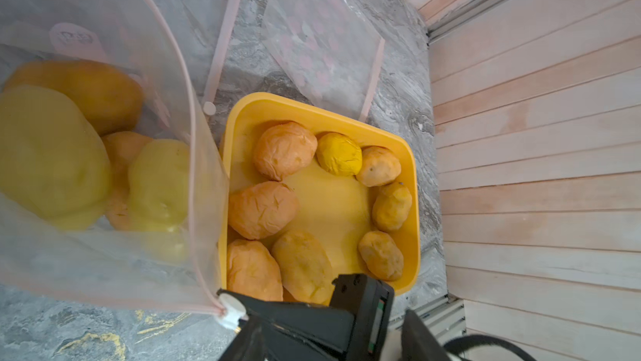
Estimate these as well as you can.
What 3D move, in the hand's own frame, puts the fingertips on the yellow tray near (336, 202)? 0.9 cm right / 14.3 cm down / 30.4 cm forward
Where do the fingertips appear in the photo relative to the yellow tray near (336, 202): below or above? below
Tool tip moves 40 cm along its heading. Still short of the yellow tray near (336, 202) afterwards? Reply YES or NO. NO
